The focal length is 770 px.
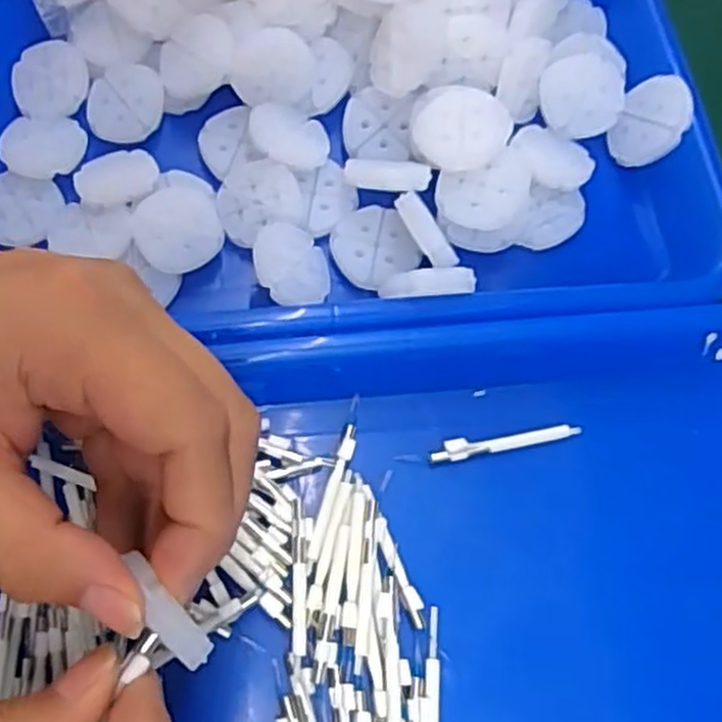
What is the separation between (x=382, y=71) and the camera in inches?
13.55

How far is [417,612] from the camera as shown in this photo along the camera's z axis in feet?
0.92

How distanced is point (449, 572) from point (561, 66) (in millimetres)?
228

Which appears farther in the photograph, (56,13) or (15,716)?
(56,13)

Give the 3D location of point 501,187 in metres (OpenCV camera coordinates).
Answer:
(0.056, -0.071, 0.331)

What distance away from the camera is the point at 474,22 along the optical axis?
344mm

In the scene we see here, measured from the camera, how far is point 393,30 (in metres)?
0.34

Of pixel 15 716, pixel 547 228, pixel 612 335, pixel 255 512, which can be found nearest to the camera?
pixel 15 716

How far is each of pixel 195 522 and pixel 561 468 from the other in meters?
0.17

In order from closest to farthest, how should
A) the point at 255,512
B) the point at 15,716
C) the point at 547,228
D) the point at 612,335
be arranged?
the point at 15,716 → the point at 255,512 → the point at 612,335 → the point at 547,228

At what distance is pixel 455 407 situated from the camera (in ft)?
1.04

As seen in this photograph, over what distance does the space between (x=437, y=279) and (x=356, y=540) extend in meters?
0.10

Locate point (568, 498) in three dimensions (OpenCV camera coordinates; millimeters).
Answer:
(78, 54, 314)

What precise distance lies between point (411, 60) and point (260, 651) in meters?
0.24

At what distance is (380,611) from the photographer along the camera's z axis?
10.81 inches

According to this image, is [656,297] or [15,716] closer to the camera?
[15,716]

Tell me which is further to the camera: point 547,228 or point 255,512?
point 547,228

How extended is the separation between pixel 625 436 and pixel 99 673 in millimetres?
219

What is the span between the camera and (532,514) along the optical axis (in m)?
0.31

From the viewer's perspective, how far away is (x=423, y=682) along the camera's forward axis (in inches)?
10.66

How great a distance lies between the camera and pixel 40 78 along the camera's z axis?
13.29 inches

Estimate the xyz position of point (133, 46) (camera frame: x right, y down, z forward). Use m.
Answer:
(-0.103, -0.142, 0.338)

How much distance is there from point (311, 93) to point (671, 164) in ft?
0.52
